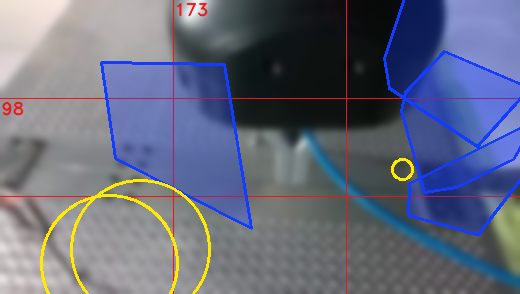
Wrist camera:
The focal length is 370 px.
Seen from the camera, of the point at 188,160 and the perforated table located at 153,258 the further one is the point at 188,160.
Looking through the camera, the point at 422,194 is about 0.544 meters away.
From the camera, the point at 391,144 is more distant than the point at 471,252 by 0.118 meters.
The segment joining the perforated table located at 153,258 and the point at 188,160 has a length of 0.159 meters.
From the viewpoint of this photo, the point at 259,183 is 0.547 meters away.
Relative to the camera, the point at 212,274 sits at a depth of 0.456 meters.
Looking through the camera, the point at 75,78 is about 0.682 meters away.
